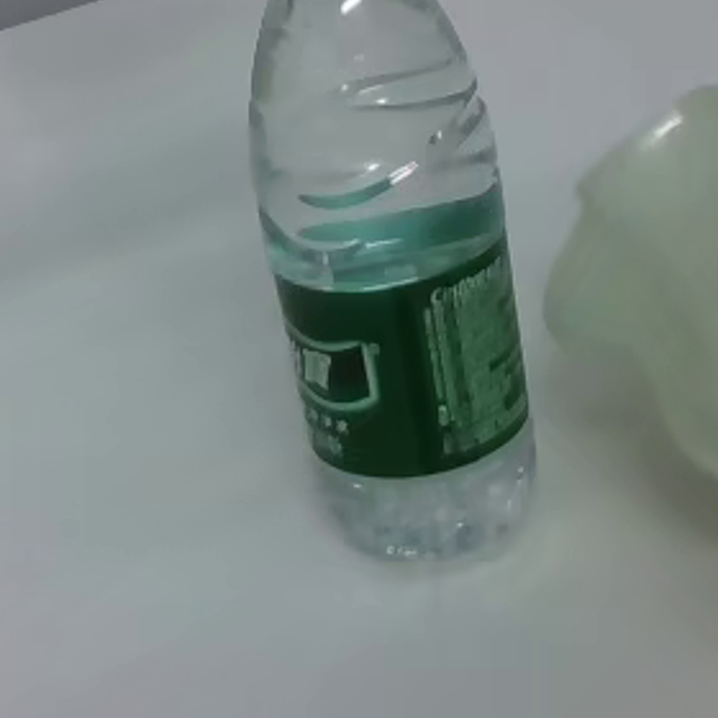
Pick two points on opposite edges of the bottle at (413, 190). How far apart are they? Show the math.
Actual size ≈ 6.1 cm
Edges: (259, 214), (498, 178)
Apparent size = √((498 - 259)² + (214 - 178)²) = 242 px
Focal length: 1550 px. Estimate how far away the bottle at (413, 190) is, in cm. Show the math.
Distance from the camera = focal length · actual size / apparent size = 1550 · 6.1 / 242 = 39.1 cm
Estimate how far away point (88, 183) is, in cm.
63.9
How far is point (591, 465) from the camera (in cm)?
43.0
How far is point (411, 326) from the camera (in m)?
0.386
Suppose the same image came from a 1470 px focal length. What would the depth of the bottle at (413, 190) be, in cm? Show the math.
Distance from the camera = focal length · actual size / apparent size = 1470 · 6.1 / 242 = 37.1 cm
